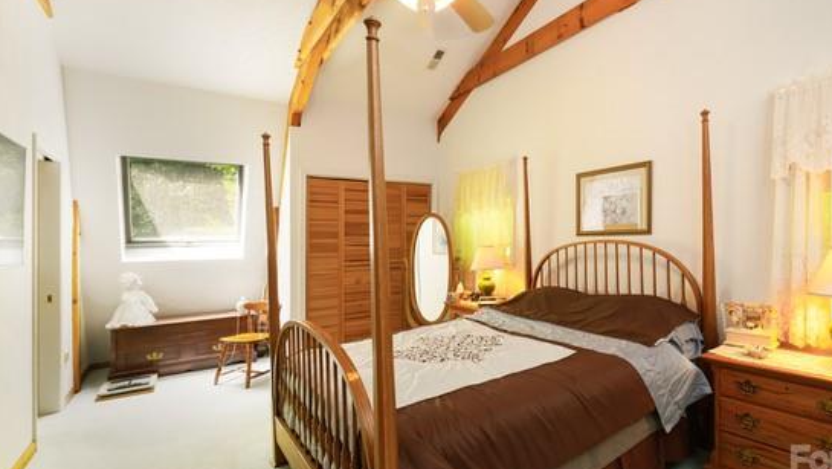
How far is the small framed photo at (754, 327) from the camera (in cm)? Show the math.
Edge pixels: (724, 324), (776, 324)
Real size ≈ 27.9 cm
Size in the image = 776 − 724 = 52 px
Focal length ≈ 410 px
Distance = focal length × real size ÷ size in the image = 410 × 27.9 ÷ 52 = 220.0 cm
